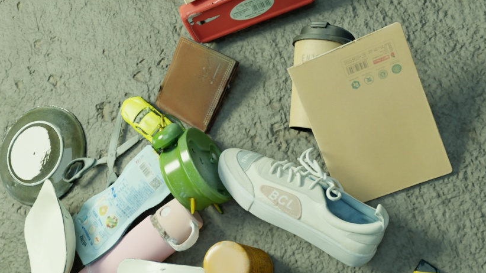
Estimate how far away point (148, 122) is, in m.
0.840
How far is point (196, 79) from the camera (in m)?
0.818
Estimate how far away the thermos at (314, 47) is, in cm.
75.2
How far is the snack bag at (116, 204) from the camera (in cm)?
82.0
